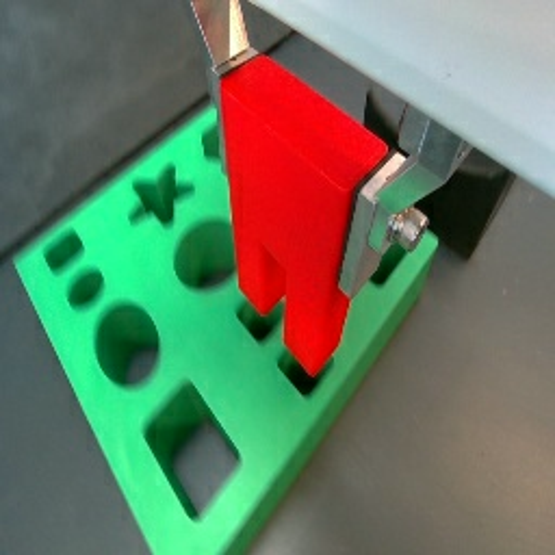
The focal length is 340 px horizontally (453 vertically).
Input: how far past the spot at 40,269 is the spot at 324,66, depth-wise
A rough figure will do.
Output: 19 centimetres
Input: Okay, the spot at 92,287 versus the spot at 239,59: which one's closer to the camera?
Output: the spot at 239,59
Input: what depth is the spot at 89,445 at
A rough figure will do.
Output: 24 centimetres
Input: Can you tell how far the spot at 61,495 is from the camera? A rough figure will do.
Output: 23 centimetres
Input: Please tell me the depth of the spot at 224,150 as seen from the camera. A rough figure will do.
Output: 15 centimetres
Input: Distance between the spot at 224,150 and the spot at 89,445 please
A rough figure will do.
Output: 20 centimetres
Input: Please give distance of the spot at 92,287 from the spot at 239,59. A rough figure will do.
Output: 19 centimetres
Input: Distance between the spot at 324,66 and the spot at 40,269 please
A rough figure will do.
Output: 38 centimetres
